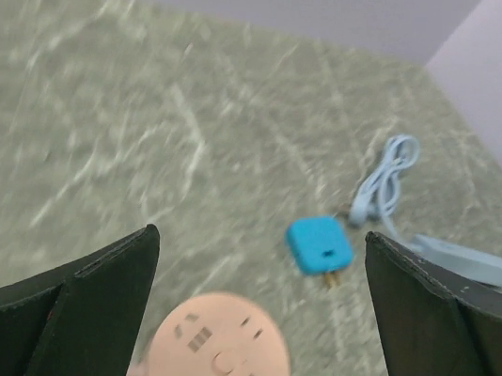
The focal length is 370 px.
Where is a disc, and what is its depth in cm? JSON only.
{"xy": [216, 360], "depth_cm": 24.6}
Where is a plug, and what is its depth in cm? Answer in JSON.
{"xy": [478, 266], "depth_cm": 42.9}
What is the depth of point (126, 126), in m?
0.366
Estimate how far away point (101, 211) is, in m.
0.302
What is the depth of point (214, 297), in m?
0.273
